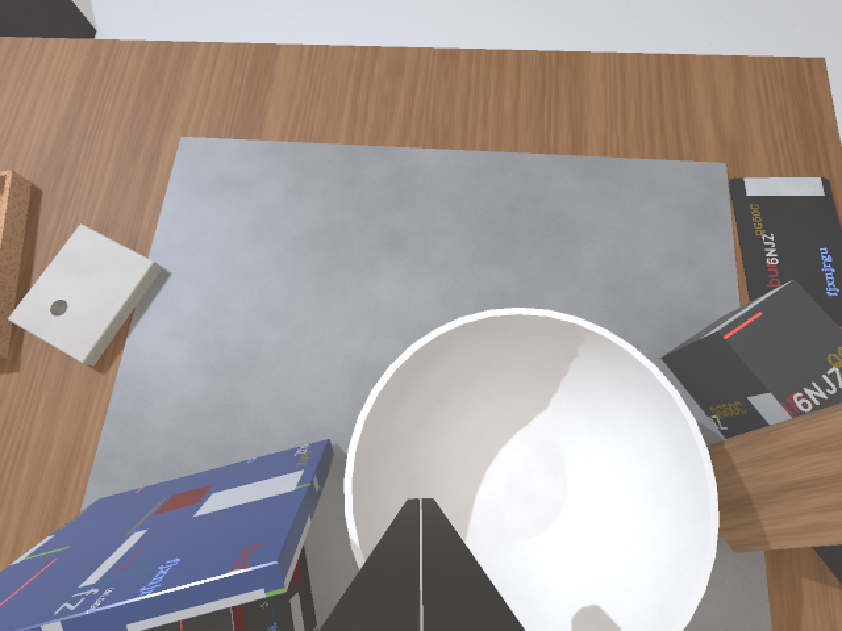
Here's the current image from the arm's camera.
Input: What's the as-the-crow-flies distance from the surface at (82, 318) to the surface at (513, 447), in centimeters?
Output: 23.5
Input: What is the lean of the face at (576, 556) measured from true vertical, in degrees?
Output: 51
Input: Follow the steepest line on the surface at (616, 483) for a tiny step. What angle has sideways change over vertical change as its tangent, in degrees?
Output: 47
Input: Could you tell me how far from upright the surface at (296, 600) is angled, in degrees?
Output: 0
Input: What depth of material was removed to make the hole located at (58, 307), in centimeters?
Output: 0.6
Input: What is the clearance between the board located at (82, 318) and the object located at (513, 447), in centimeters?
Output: 15.6
